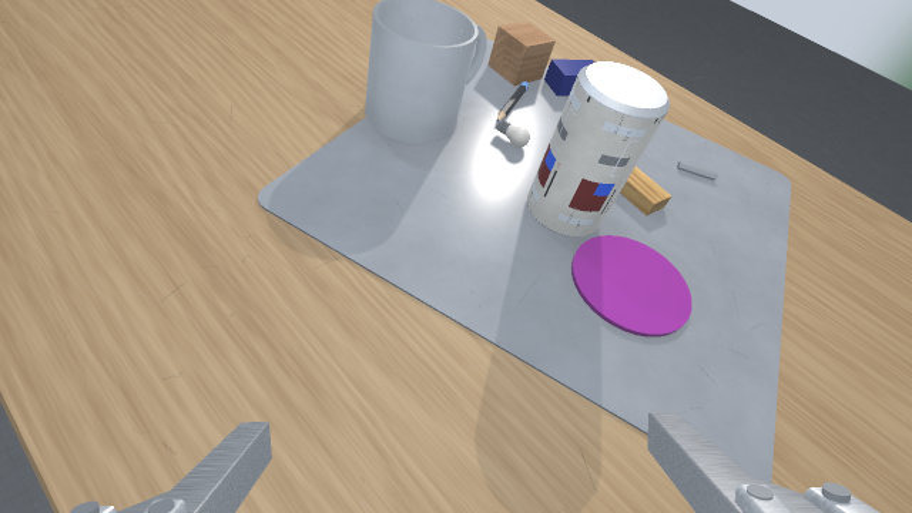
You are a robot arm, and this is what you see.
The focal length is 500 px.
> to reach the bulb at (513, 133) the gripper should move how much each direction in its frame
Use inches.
2.2 inches to the right, 4.9 inches up, 13.5 inches forward
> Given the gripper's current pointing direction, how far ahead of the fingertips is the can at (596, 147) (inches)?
8.5 inches
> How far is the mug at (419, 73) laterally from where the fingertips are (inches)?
1.1 inches to the left
